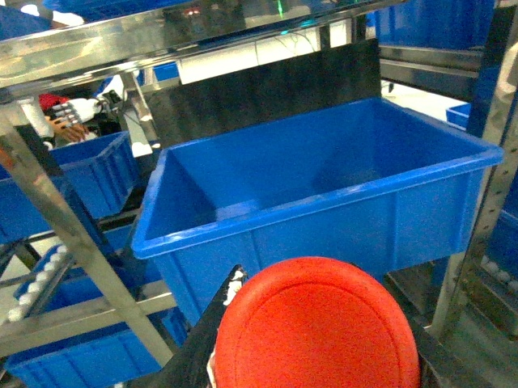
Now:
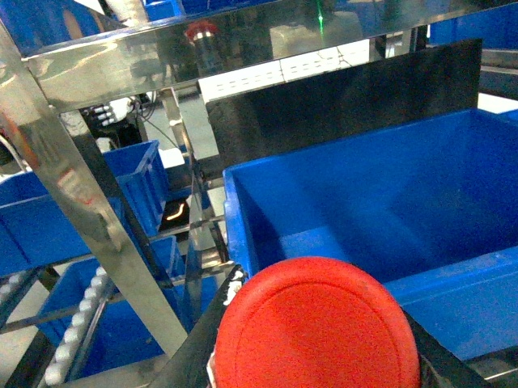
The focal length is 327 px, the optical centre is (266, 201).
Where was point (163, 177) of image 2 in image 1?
[132, 164]
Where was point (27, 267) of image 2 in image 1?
[5, 240]
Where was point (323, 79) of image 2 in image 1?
[244, 73]
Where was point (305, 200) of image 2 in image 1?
[235, 177]
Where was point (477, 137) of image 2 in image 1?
[378, 122]
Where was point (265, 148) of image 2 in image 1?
[197, 132]
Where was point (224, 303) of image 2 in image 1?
on the gripper
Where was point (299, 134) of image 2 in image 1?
[226, 120]
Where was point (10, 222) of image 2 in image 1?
out of view
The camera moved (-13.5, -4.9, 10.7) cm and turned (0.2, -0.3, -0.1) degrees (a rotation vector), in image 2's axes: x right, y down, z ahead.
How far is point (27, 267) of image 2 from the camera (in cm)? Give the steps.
In image 1: (5, 240)
Lens distortion: small
With the camera's turn undone = (5, 240) rotated by (-0.2, 0.3, 0.1) degrees = (8, 241)
Parallax in y = 241 - 267 = -26 px
Pixels from centre = 241 - 201 = 40 px
Depth = (focal length * move down - pixels from centre * move ahead) / parallax = (327 * (-4.9) - 40 * 10.7) / (-26) = (-1602.3 - 428) / (-26) = -2030.3 / (-26) = 78.1 cm
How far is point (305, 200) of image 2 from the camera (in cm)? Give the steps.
In image 1: (235, 177)
Lens distortion: small
With the camera's turn undone = (235, 177) rotated by (-0.2, 0.3, 0.1) degrees = (237, 178)
Parallax in x = 237 - 305 = -68 px
Pixels from centre = 237 - 266 = -29 px
Depth = (focal length * move right - pixels from centre * move ahead) / parallax = (327 * (-13.5) - (-29) * 10.7) / (-68) = (-4414.5 - (-310.3)) / (-68) = -4104.2 / (-68) = 60.4 cm
